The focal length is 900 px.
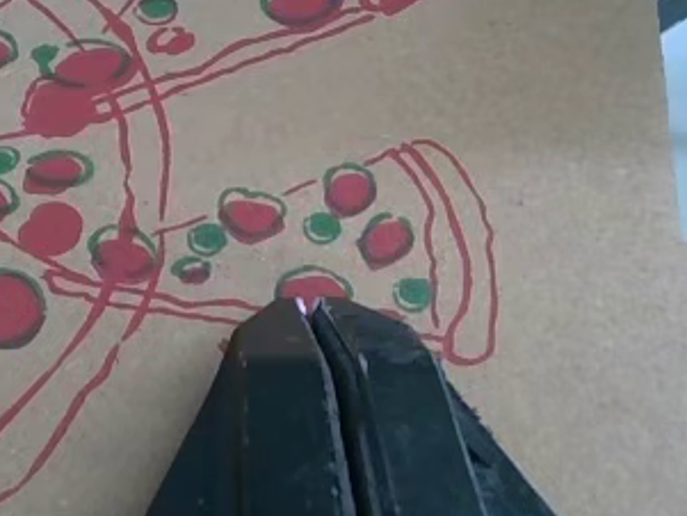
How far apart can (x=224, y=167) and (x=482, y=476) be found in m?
0.06

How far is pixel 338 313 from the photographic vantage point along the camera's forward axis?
95mm

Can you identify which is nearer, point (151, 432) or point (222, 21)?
point (151, 432)

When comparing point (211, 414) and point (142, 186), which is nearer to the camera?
point (211, 414)

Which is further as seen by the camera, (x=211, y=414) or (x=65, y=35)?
(x=65, y=35)

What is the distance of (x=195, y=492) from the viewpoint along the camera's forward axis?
0.07 metres

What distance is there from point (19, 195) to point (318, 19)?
5.2 centimetres

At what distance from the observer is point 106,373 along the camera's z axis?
10.0 cm

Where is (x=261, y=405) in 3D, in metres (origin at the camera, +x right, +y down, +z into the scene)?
(-0.007, 0.012, 0.074)

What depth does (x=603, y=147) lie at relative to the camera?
12.4cm

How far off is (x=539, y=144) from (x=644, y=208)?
0.61 inches

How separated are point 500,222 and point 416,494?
0.187ft

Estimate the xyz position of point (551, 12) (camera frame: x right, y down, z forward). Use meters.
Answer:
(0.031, -0.037, 0.138)

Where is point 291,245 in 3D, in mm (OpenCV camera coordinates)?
(-7, -2, 110)

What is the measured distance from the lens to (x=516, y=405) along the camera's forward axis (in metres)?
0.10

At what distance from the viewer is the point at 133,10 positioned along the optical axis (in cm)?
13.2

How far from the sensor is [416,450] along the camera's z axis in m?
0.07

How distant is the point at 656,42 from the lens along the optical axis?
13.7 centimetres

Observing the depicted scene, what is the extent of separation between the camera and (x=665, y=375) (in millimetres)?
106

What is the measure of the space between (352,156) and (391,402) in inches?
2.06
